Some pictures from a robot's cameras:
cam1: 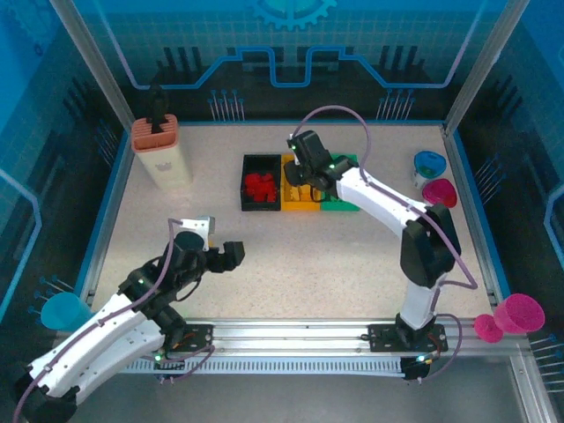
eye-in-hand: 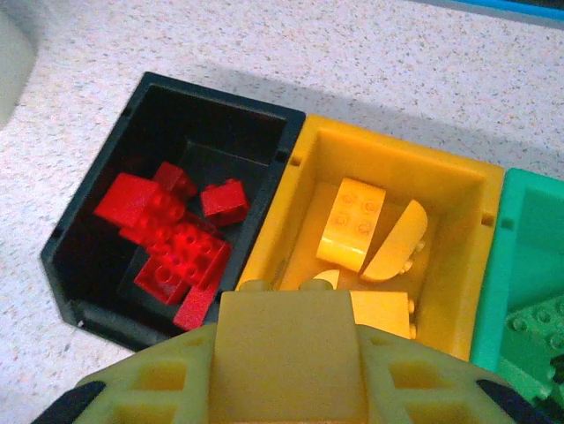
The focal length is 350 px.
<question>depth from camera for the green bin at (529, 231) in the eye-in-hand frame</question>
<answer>about 229 millimeters</answer>
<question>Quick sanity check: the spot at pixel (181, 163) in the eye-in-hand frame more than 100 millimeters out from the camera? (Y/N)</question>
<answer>Y</answer>
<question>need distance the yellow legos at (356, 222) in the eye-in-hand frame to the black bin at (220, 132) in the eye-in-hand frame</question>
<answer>about 124 millimeters</answer>
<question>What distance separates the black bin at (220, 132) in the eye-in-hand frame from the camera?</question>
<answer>about 265 millimeters</answer>
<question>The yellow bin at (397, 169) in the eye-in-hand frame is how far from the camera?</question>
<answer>about 221 millimeters</answer>
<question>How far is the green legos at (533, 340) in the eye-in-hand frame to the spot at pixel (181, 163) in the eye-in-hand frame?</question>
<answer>about 288 millimeters</answer>
